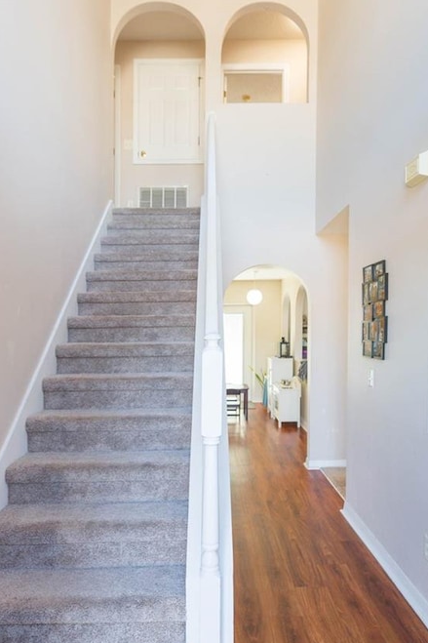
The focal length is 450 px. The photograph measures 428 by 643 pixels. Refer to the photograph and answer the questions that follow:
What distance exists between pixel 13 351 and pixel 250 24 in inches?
207

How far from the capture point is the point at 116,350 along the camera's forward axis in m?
2.89

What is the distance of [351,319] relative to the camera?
3.42 meters

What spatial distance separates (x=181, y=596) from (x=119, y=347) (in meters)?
1.53

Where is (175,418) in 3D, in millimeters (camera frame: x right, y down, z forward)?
(-209, 516, 2423)

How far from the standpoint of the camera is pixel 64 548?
6.46ft

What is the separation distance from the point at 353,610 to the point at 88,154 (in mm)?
3554

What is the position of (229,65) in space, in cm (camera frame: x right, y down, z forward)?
(20, -333, 576)

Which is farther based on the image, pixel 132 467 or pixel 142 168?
pixel 142 168

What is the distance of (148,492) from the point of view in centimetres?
220

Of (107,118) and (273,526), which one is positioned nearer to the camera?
(273,526)

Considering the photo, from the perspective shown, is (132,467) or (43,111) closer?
(132,467)

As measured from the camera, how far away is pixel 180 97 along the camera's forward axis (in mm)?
5584

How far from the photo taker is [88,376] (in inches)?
107

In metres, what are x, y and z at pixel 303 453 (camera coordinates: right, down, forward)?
(1.03, 1.51, 5.20)

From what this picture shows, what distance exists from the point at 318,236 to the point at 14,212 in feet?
10.1

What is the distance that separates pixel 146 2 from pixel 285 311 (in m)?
5.77

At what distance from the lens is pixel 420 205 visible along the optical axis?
2.28m

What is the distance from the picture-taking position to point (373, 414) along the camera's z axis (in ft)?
9.58

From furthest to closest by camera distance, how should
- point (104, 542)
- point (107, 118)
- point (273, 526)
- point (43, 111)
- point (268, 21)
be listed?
point (268, 21), point (107, 118), point (273, 526), point (43, 111), point (104, 542)

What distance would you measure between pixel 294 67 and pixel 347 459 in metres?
5.02

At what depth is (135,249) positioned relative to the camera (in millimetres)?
3981

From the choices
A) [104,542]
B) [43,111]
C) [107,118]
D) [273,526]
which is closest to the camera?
[104,542]
